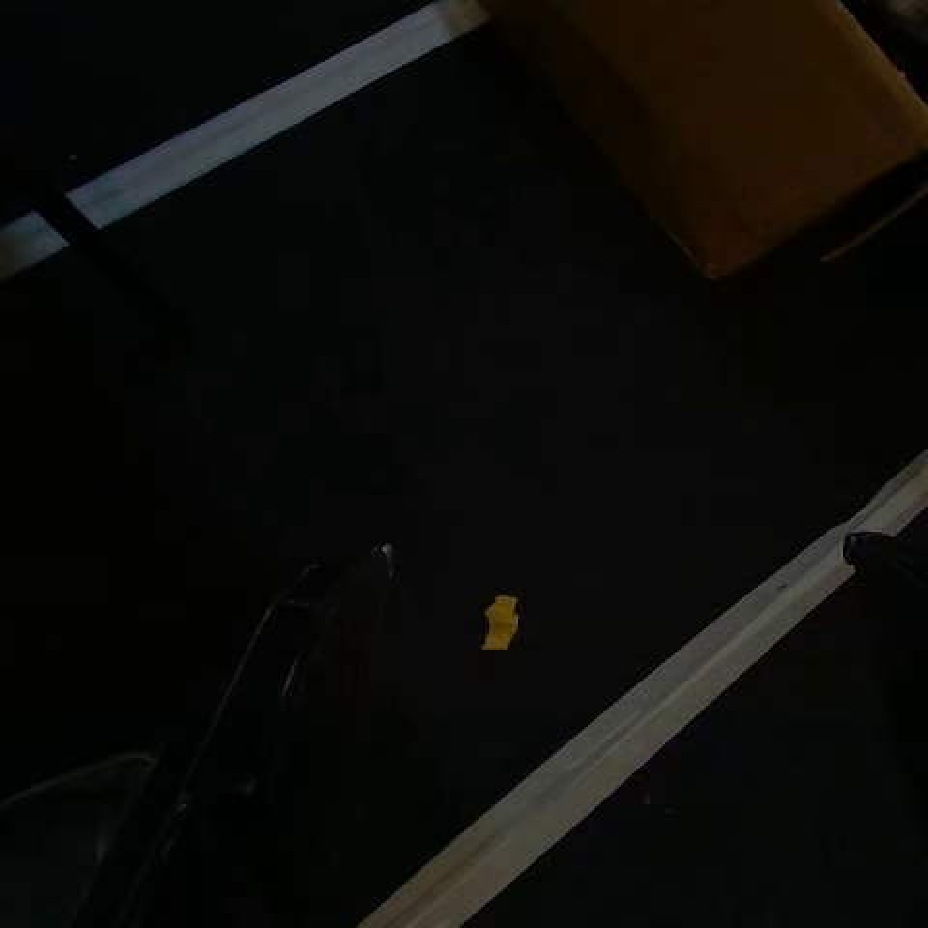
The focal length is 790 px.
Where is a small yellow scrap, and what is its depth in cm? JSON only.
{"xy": [503, 613], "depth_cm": 55.5}
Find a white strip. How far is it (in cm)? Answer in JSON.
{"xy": [482, 861], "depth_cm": 53.3}
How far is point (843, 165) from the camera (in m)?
0.421
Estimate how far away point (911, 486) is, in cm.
65.8
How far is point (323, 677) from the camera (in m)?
0.078
